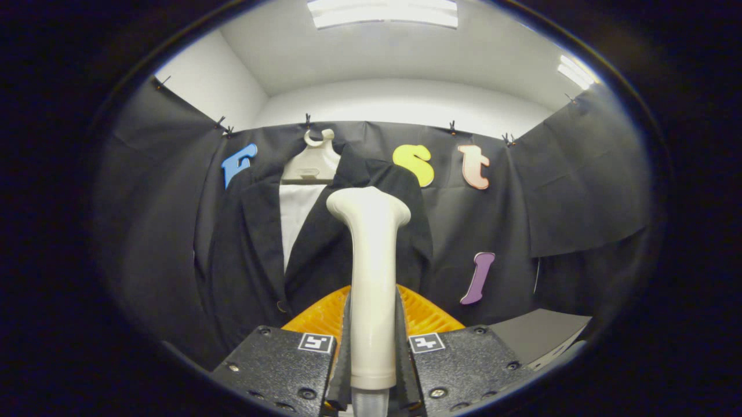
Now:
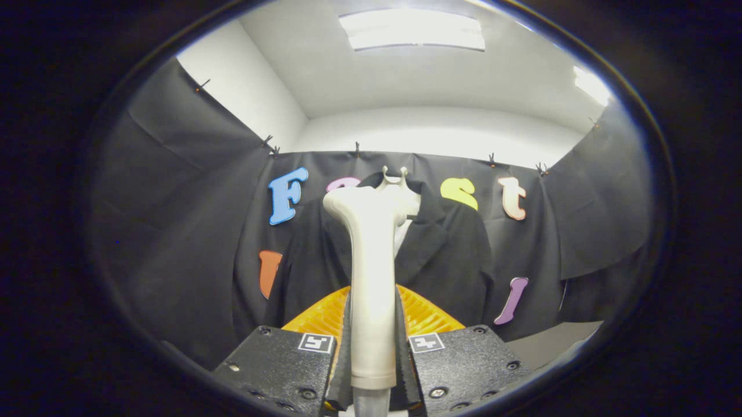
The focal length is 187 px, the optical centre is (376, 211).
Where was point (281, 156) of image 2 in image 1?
[234, 135]
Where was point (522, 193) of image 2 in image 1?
[484, 162]
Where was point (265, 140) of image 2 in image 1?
[218, 121]
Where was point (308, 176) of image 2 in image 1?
[257, 152]
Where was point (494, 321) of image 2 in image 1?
[460, 300]
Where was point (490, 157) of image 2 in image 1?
[451, 125]
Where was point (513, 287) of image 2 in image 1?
[477, 263]
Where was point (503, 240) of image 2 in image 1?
[463, 210]
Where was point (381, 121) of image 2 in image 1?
[339, 93]
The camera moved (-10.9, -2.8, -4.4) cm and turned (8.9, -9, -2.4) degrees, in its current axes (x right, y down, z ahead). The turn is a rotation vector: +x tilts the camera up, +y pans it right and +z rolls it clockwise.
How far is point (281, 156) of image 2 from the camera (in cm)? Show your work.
Same point in image 1: (234, 135)
Lens distortion: too large to triangulate
Depth: about 110.1 cm
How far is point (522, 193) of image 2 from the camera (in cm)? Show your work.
Same point in image 1: (484, 162)
Lens distortion: too large to triangulate
Depth: about 78.7 cm
